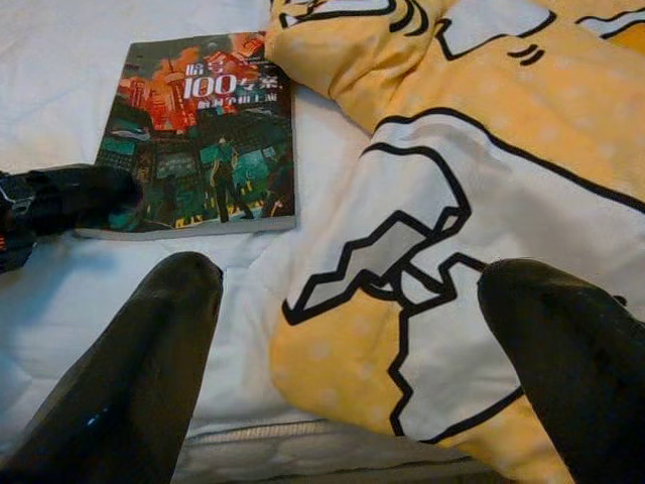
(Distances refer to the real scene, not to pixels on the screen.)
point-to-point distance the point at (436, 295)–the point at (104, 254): 212 millimetres
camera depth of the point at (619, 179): 225 millimetres
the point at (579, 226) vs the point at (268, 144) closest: the point at (579, 226)
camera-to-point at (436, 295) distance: 242 millimetres
